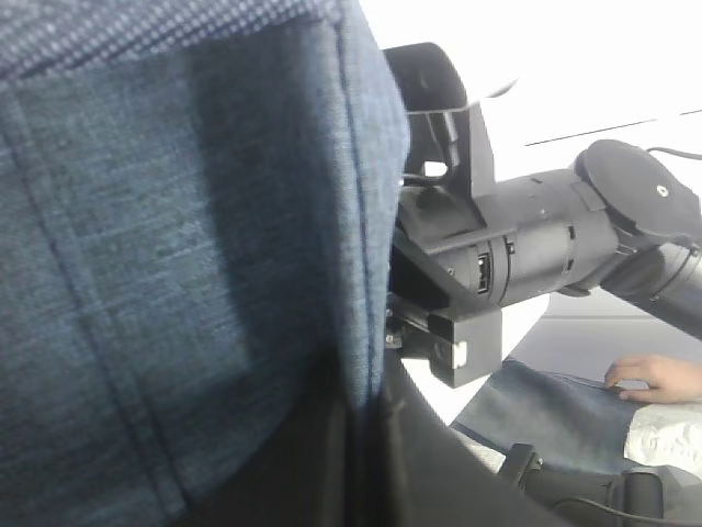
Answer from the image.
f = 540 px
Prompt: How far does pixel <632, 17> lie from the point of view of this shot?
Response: 0.77 m

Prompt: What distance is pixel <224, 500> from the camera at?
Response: 0.07 m

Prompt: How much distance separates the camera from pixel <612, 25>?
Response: 0.78 m

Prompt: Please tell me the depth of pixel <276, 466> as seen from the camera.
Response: 0.08 m

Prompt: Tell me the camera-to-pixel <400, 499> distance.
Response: 0.07 m

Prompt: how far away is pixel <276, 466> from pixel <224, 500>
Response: 0.01 m

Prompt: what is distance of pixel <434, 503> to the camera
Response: 0.07 m

